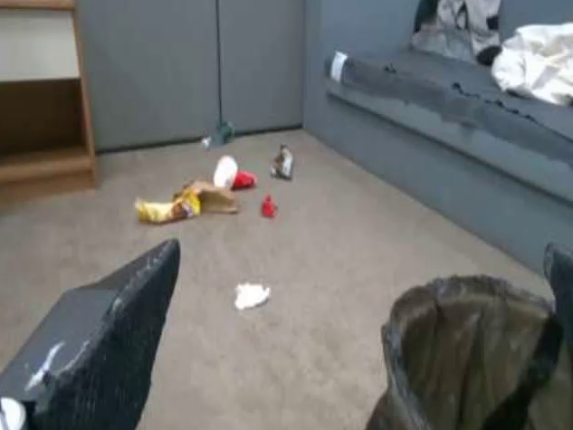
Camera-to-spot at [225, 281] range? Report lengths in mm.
1022
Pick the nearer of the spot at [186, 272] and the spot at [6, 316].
spot at [6, 316]
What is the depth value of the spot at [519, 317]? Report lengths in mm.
494
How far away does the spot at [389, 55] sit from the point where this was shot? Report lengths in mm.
1676
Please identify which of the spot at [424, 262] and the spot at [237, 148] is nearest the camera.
spot at [424, 262]
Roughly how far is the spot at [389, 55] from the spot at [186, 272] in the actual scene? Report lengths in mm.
1039
